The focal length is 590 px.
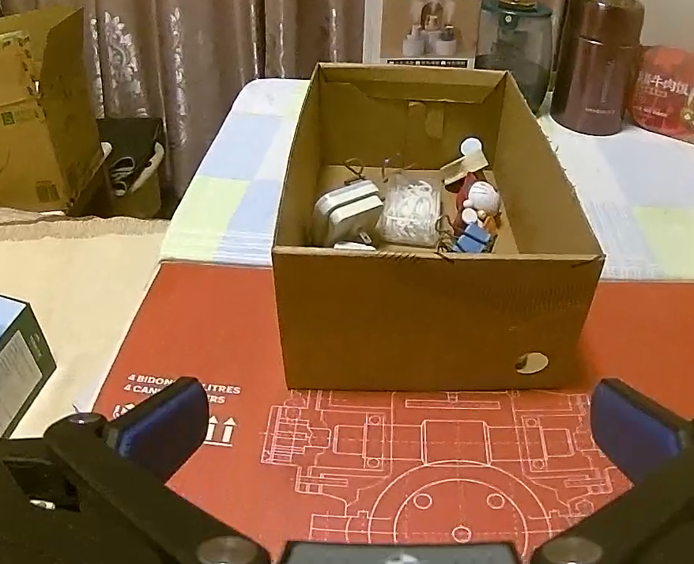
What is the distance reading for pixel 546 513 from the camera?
0.350 metres

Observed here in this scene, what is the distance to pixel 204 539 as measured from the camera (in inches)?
2.58

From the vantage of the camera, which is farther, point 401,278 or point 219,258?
point 219,258

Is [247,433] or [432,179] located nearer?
[247,433]

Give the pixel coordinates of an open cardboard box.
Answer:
(437, 323)

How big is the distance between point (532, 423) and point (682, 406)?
13.1 cm

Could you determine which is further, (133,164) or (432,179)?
(133,164)

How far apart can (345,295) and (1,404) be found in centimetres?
57.8

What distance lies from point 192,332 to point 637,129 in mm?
693

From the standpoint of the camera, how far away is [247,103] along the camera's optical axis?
83.0cm

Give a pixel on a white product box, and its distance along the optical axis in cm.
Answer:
[423,19], 69.0 cm

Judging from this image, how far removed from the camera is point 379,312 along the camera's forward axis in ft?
1.253

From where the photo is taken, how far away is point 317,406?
0.426 meters

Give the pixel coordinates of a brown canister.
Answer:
[603,62]

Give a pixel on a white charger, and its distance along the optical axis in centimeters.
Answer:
(348,210), 52.3 centimeters

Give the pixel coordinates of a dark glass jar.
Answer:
[516,43]

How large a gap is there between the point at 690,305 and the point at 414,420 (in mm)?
303

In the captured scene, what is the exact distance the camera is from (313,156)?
1.980 ft

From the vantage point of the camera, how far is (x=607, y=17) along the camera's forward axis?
0.668 metres

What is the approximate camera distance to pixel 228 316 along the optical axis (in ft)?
1.634

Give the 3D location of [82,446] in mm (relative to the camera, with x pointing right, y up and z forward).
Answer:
(-44, -27, 88)

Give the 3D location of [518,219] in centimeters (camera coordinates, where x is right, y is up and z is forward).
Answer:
(16.7, 6.0, 55.5)
